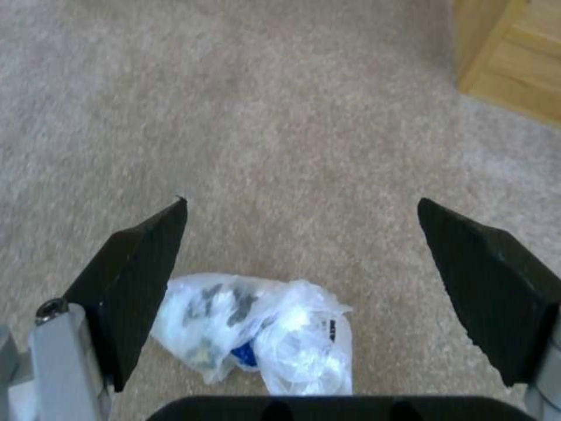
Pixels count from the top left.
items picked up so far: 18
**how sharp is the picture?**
a bit soft and grainy

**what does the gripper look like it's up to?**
probably picking up a crinkly plastic item

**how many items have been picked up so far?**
18 items have been picked up so far.

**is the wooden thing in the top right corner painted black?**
no, it's light brown wood

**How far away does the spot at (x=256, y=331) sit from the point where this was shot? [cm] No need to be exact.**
Roughly 21 centimeters.

